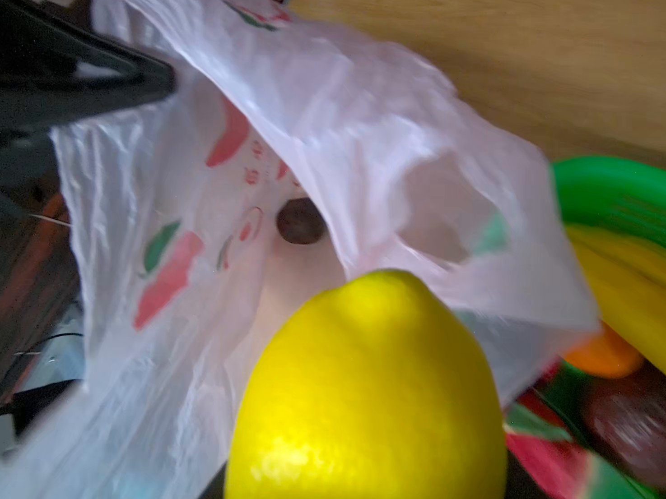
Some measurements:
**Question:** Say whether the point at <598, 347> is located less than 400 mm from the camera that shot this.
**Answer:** Yes

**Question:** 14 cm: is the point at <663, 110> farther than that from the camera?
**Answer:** Yes

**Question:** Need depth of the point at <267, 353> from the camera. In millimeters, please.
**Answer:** 75 mm, roughly.

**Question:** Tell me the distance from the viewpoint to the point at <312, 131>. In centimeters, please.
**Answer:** The camera is 12.5 cm from the point at <312, 131>.

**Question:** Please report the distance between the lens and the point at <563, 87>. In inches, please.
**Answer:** Depth: 12.3 in.

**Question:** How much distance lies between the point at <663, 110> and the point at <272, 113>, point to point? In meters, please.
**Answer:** It's about 0.382 m.

